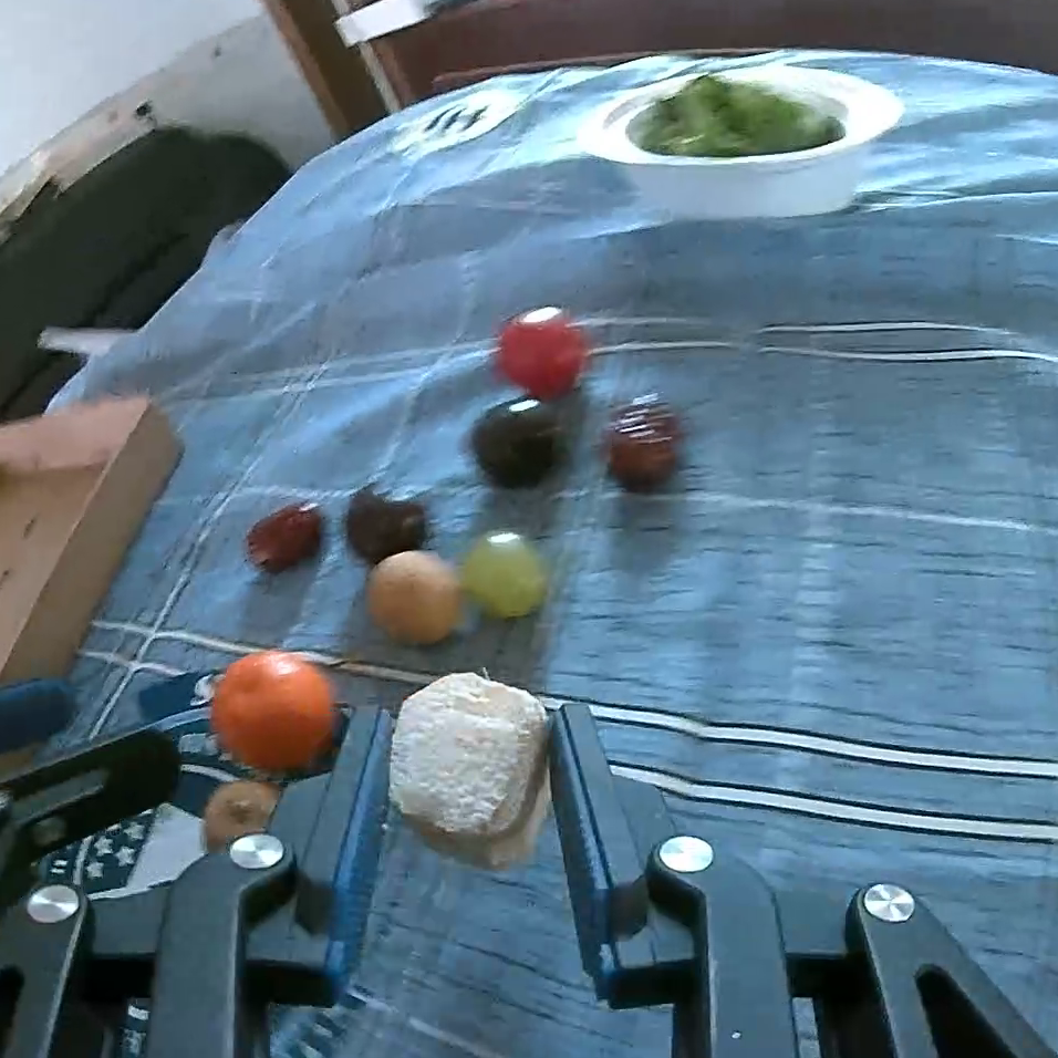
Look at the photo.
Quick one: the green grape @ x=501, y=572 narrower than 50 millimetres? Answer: Yes
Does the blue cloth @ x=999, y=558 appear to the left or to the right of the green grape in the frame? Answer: right
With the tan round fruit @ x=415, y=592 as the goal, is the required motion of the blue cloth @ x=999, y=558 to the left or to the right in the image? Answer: left
